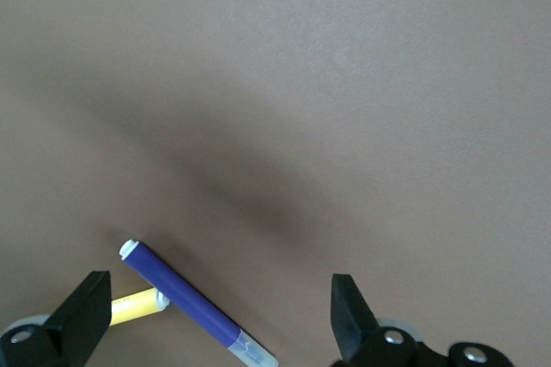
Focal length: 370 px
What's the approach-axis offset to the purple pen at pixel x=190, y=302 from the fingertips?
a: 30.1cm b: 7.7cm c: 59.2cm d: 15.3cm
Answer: b
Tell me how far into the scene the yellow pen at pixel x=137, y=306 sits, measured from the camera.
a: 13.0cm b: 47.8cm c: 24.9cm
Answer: c
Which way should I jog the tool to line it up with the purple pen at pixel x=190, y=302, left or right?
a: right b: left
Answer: b
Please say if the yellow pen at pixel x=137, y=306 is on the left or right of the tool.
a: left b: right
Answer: a
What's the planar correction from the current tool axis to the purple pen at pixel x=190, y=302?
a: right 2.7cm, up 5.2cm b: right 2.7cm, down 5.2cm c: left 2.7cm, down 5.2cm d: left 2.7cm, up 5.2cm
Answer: c
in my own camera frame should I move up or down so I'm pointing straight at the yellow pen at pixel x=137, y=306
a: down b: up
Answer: a
